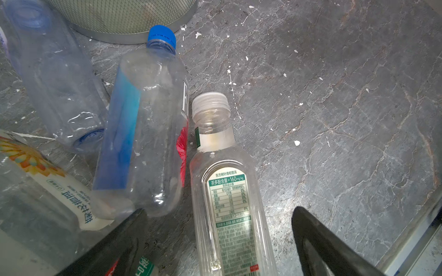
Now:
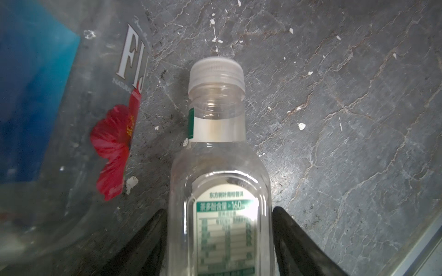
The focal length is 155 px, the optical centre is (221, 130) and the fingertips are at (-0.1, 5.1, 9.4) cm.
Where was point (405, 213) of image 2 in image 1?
[391, 216]
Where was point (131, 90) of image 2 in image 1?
[187, 118]
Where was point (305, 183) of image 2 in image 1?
[303, 187]
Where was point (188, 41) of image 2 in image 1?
[212, 85]
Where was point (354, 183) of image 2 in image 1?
[344, 188]
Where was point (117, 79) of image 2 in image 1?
[182, 112]
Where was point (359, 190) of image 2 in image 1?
[349, 194]
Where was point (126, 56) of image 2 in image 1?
[184, 97]
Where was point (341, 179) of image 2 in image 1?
[332, 185]
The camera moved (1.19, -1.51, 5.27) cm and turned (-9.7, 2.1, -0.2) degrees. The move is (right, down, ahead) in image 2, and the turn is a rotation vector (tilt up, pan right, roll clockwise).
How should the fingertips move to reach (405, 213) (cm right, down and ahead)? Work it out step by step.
In image 1: (391, 216)
Lens distortion: small
Without the rotation = (391, 216) rotated by (9.7, -2.1, 0.2) degrees = (367, 182)
Parallax in x = 367 − 405 = -38 px
Pixels from centre = 367 − 221 = 146 px
Depth = (focal length × move right − pixels from centre × move ahead) ÷ parallax = (155 × 1.19 − 146 × 5.27) ÷ (-38) = (184.45 − 769.42) ÷ (-38) = -584.97 ÷ (-38) = 15.4 cm
Right of the camera ≈ 18.3 cm
Down from the camera ≈ 7.8 cm
Offset = (right, down, depth) − fingertips = (18.3, 7.8, 15.4) − (-0.1, 5.1, 9.4) = (18.4, 2.7, 6.0) cm
Between the fingers? no
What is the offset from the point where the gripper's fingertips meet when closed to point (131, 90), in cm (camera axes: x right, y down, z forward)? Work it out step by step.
In image 1: (187, 118)
Lens distortion: small
Without the rotation = (187, 118) rotated by (9.7, -2.1, 0.2) degrees = (180, 91)
Parallax in x = 180 − 131 = 49 px
Pixels from centre = 180 − 221 = -41 px
Depth = (focal length × move right − pixels from centre × move ahead) ÷ parallax = (155 × 1.19 − (-41) × 5.27) ÷ 49 = (184.45 − (-216.07)) ÷ 49 = 400.52 ÷ 49 = 8.2 cm
Right of the camera = (x − centre x) × depth ÷ focal length = (131 − 221) × 8.2 ÷ 155 = -4.8 cm
Down from the camera = (y − centre y) × depth ÷ focal length = (90 − 130) × 8.2 ÷ 155 = -2.1 cm
Offset = (right, down, depth) − fingertips = (-4.8, -2.1, 8.2) − (-0.1, 5.1, 9.4) = (-4.7, -7.2, -1.2) cm
Between the fingers? no
